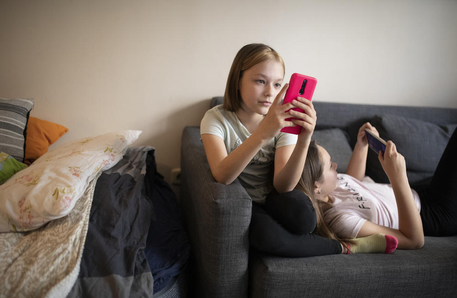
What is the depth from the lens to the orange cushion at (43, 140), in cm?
147.8
